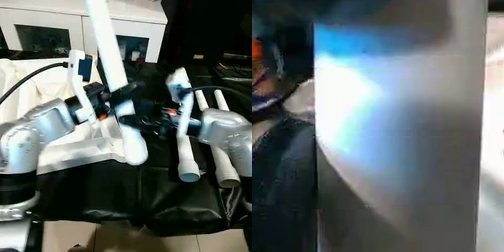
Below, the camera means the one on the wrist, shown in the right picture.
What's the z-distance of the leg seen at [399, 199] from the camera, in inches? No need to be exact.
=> 3 inches
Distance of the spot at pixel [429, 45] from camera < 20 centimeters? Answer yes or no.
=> yes
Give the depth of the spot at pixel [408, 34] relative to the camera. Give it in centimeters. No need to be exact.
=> 8 centimeters
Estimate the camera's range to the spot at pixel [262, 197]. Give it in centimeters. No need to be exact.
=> 7 centimeters
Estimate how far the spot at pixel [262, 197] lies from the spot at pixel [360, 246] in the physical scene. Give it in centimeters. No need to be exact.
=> 3 centimeters
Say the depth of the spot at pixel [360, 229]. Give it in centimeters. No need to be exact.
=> 9 centimeters
